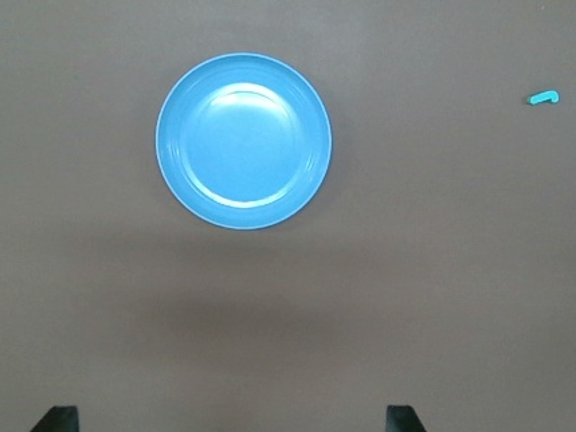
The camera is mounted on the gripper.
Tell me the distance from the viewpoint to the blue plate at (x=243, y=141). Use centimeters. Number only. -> 60.1
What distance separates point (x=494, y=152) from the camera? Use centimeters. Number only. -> 63.0
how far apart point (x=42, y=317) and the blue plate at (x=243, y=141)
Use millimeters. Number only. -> 334
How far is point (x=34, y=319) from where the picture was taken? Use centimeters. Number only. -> 63.4
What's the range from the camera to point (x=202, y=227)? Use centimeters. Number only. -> 62.6
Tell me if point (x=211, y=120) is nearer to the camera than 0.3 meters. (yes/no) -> No
